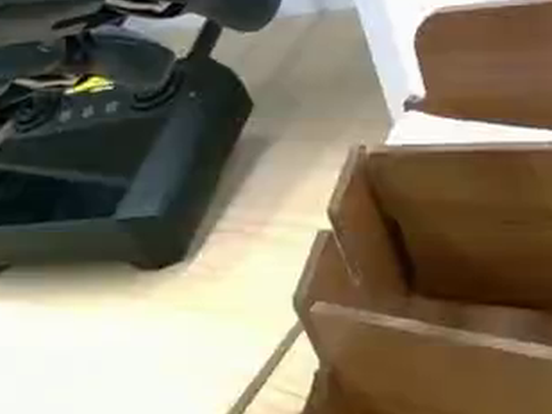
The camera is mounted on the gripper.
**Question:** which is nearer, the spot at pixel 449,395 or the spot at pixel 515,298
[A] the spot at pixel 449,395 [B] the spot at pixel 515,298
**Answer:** A

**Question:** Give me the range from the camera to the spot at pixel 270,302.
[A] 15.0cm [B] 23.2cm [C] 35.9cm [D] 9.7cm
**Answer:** C

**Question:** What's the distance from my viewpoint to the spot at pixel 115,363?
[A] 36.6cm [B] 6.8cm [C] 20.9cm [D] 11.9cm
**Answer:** A

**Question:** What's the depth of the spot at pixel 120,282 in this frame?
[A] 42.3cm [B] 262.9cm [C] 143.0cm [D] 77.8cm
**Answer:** A

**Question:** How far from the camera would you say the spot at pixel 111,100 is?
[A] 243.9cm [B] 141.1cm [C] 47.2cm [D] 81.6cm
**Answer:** C

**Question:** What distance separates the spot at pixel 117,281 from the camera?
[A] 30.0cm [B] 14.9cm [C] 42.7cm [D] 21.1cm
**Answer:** C

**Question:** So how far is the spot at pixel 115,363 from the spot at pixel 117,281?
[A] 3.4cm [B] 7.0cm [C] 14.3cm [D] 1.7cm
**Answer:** B

